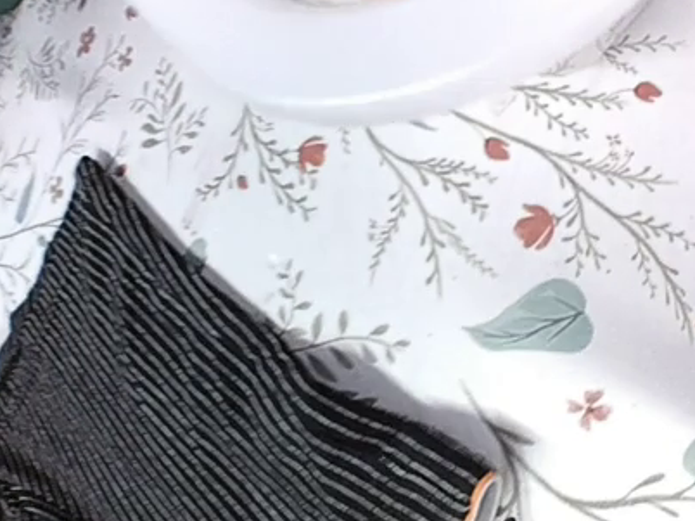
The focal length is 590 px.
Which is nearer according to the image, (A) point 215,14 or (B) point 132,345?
(A) point 215,14

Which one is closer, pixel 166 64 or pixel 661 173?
pixel 661 173

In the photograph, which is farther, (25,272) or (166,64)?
(25,272)

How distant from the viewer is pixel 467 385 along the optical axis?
15.5 cm

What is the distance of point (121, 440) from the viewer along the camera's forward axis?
0.23 m

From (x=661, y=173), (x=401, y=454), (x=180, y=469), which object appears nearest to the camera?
(x=661, y=173)

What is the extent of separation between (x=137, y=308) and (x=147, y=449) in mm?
55

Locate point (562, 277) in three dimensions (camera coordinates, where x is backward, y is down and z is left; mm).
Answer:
(-144, 4, -55)

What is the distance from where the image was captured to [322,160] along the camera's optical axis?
18.7cm

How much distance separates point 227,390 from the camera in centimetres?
19.4

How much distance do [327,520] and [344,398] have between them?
0.04 metres

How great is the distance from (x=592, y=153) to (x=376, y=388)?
0.294 ft

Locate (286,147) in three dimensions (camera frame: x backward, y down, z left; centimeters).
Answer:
(-19.5, -3.8, 2.1)

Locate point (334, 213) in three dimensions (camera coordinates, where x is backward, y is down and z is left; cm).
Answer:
(-18.2, -1.4, 0.4)

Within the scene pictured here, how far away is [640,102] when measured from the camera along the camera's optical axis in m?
0.14

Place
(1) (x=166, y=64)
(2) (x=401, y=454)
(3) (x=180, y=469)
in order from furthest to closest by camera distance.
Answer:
(1) (x=166, y=64)
(3) (x=180, y=469)
(2) (x=401, y=454)

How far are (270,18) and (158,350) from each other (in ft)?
0.58

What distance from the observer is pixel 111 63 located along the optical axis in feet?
0.85

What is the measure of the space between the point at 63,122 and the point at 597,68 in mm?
256

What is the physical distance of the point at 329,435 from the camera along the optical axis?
16.3 cm

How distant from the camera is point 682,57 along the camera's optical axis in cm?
13.0

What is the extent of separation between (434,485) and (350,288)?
64 mm

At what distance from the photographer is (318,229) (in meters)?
0.18
